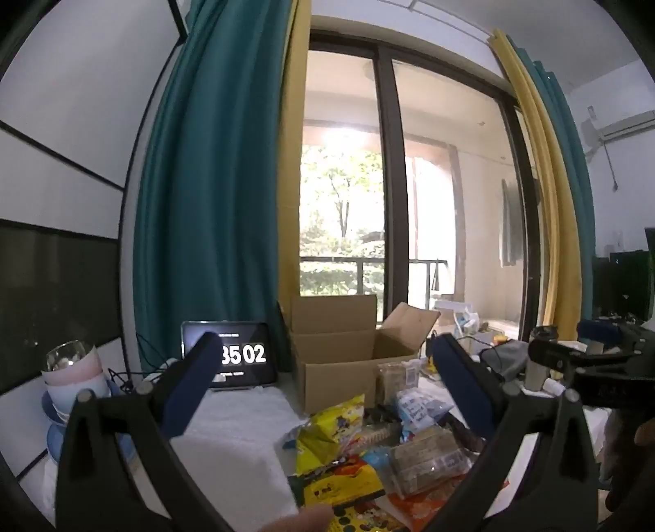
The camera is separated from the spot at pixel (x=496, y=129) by 100.0 cm.
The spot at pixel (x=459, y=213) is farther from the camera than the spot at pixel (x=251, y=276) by 31.8 cm.
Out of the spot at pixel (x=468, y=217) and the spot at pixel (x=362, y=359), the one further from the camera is the spot at pixel (x=468, y=217).
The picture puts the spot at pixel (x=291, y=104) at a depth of 59.8 cm.
